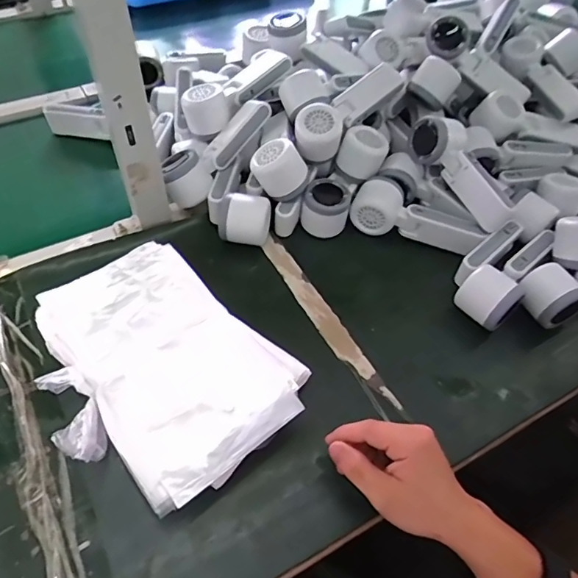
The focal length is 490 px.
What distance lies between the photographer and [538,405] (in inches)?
19.81

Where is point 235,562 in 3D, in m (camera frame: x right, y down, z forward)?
(-0.044, 0.223, 0.398)

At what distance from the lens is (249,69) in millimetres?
683

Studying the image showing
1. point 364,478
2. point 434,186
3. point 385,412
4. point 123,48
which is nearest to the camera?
point 364,478

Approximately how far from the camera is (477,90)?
2.250 feet

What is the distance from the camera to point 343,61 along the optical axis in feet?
2.340

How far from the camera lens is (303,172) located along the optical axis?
599mm

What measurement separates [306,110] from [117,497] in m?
0.471

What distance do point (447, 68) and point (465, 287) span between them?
0.300 metres

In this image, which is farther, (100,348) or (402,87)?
(402,87)

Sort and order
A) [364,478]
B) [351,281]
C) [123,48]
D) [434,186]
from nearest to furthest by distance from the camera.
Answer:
[364,478] → [123,48] → [351,281] → [434,186]

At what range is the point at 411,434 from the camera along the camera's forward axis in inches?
15.88

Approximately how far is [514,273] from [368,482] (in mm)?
298

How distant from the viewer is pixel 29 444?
0.442 meters

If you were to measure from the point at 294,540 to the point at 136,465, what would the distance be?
0.146 metres

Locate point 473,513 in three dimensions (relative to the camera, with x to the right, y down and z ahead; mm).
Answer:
(149, 182, 395)

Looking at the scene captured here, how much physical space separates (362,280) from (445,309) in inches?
3.93

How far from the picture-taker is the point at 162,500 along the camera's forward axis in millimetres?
387

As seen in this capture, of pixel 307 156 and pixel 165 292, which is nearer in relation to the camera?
pixel 165 292

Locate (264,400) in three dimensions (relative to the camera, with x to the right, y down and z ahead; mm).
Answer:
(-22, 99, 433)

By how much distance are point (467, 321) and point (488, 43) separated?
0.447 meters

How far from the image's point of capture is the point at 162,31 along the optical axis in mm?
1210

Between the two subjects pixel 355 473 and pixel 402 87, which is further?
pixel 402 87
